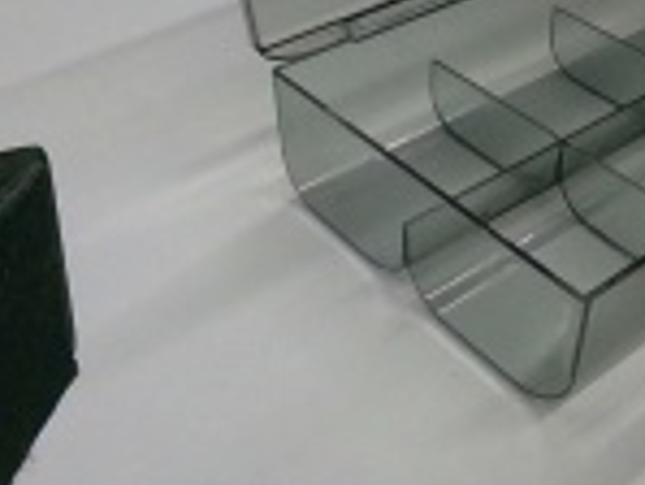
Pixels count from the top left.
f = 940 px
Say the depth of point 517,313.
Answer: 22.4 cm.
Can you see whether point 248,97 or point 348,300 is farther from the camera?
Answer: Point 248,97.
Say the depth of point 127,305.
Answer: 27.1 cm.
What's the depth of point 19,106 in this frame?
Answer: 35.1 cm.
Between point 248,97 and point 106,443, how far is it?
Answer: 15.4 cm.
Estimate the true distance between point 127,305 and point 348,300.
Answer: 6.2 cm.
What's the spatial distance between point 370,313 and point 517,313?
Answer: 5.2 cm.
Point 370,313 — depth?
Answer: 26.3 cm.
